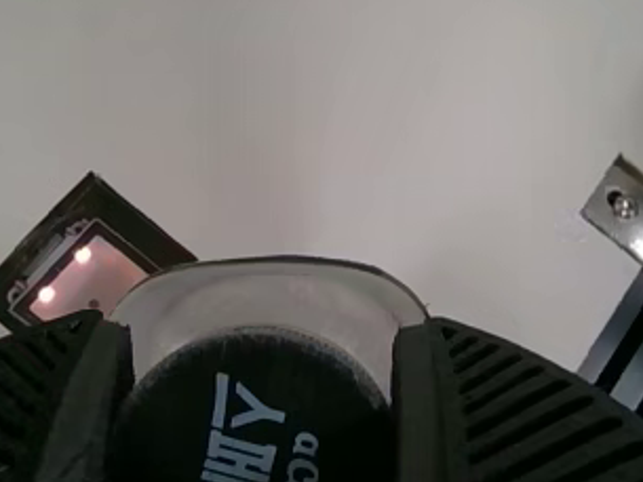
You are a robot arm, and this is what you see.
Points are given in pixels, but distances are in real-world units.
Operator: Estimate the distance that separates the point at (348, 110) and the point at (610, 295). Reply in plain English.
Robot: Measured in 3D, the distance from the point at (348, 110) to the point at (610, 295) is 15.0 centimetres.
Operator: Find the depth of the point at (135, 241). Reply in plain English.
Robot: Looking through the camera, the point at (135, 241) is about 34.6 centimetres away.
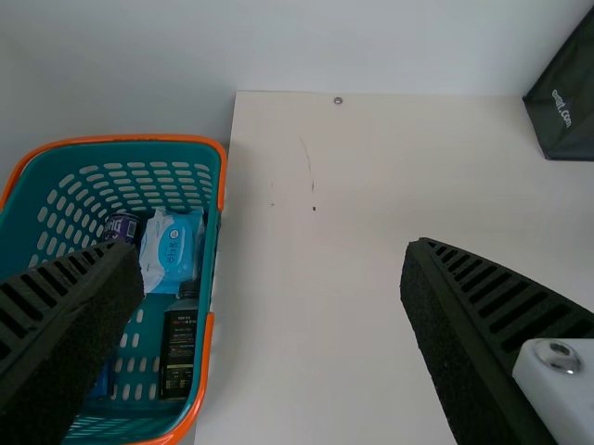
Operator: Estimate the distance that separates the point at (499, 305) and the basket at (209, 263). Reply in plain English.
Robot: Measured in 3D, the distance from the point at (499, 305) to the basket at (209, 263) is 34.7 centimetres.
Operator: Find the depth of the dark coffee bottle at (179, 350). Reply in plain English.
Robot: Looking through the camera, the dark coffee bottle at (179, 350) is about 48.4 centimetres away.
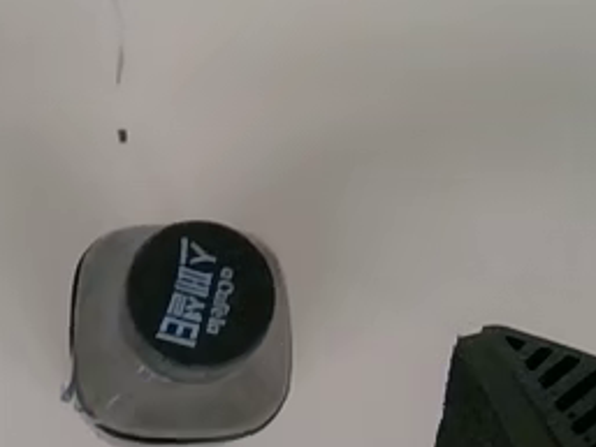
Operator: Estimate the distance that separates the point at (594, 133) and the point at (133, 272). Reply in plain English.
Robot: Measured in 3D, the distance from the point at (594, 133) to the point at (133, 272) is 30.1 centimetres.
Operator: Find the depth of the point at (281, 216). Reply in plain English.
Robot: Looking through the camera, the point at (281, 216) is about 40.9 centimetres away.
